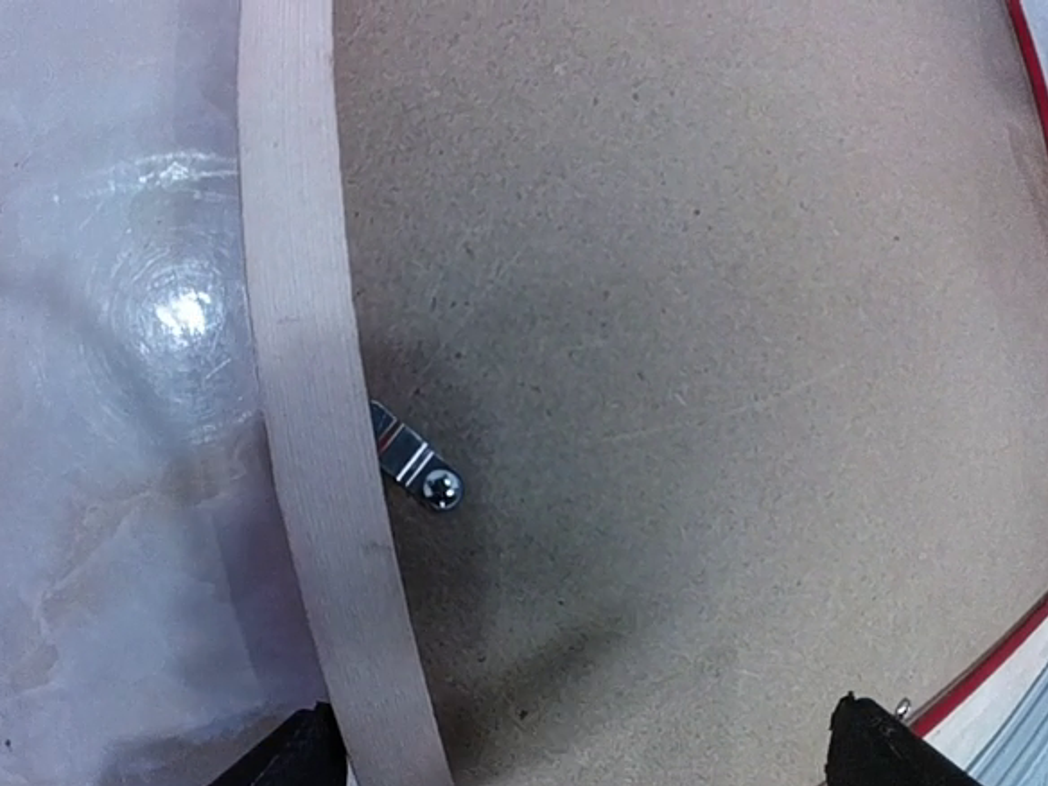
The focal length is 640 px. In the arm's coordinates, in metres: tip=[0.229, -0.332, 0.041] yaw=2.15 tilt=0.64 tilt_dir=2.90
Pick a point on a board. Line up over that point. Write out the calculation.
Board: at (716, 361)
Spot straight below the gripper: (510, 680)
Error right in the image ≈ 0.052 m
Error up in the image ≈ 0.064 m
Image right, in the arm's axes = (cos(yaw), sin(yaw)) = (cos(2.15), sin(2.15)) = (-0.547, 0.837)
Image up, in the arm's axes = (-sin(yaw), cos(yaw)) = (-0.837, -0.547)
Move = error right × image right + error up × image up = 0.052 × (-0.547, 0.837) + 0.064 × (-0.837, -0.547) = (-0.082, 0.009) m
Goal = tip + move = (0.229, -0.332) + (-0.082, 0.009) = (0.147, -0.323) m
Distance to move = √((-0.082)² + 0.009²) = 0.082 m
Lined up before the move (within 0.02 m)? 0.082 ≥ 0.02, so no
